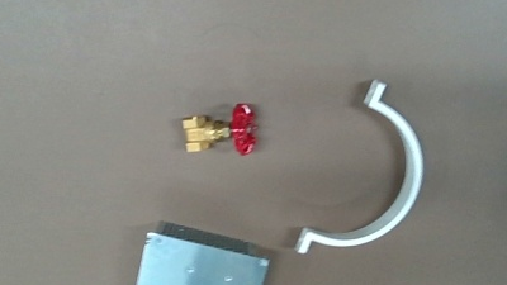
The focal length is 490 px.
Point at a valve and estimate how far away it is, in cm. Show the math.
Position in the image: (205, 131)
Edges: (184, 129), (255, 129)
Size in pixels = 255 - 184 = 71 px
Real size ≈ 7.2 cm
Depth = focal length × real size / size in pixels = 490 × 7.2 / 71 = 49.7 cm
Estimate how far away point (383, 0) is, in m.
0.492
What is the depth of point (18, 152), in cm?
52.5
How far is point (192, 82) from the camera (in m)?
0.511
